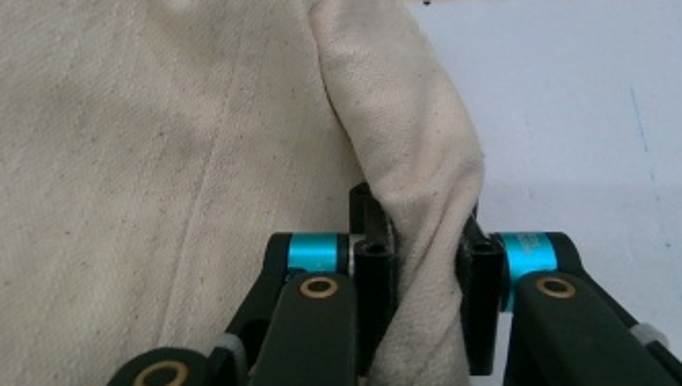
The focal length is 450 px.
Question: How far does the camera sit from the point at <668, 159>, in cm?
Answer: Approx. 13.4 cm

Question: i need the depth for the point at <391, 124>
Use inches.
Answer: Approx. 4.2 in

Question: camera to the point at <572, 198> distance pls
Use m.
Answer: Approx. 0.134 m

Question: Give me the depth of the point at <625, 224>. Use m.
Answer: Approx. 0.127 m

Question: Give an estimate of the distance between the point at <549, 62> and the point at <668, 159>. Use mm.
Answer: Approx. 54 mm

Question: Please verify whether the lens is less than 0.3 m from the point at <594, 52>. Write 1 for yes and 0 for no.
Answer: 1

